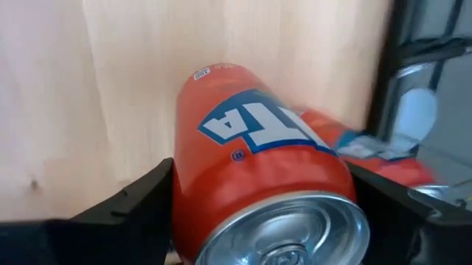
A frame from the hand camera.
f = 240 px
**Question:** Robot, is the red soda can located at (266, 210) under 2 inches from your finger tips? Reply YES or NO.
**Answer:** YES.

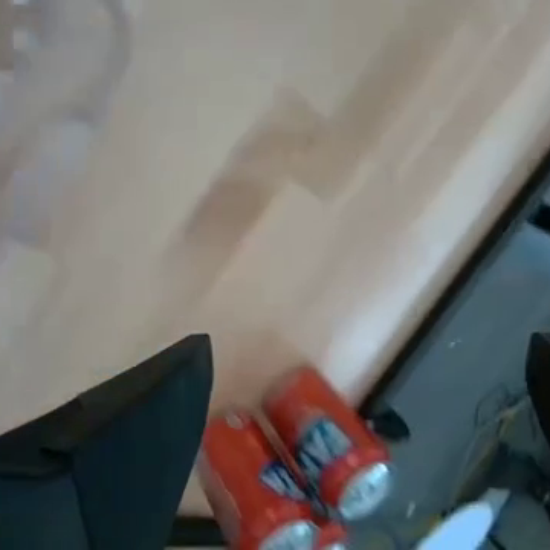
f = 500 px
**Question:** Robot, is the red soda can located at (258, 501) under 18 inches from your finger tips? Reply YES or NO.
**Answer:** YES.

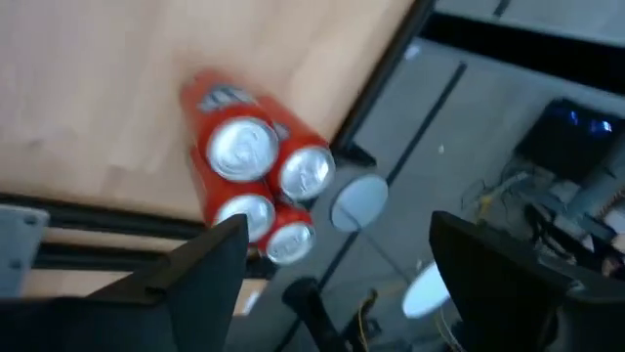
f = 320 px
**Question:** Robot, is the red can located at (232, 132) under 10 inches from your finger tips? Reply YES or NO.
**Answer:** YES.

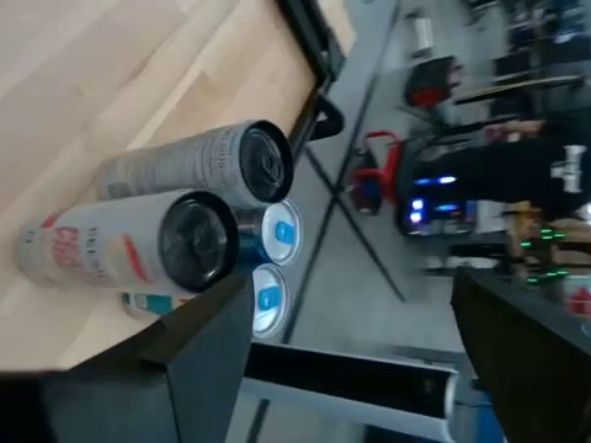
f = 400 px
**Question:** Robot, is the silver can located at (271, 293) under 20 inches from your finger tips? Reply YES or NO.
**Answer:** YES.

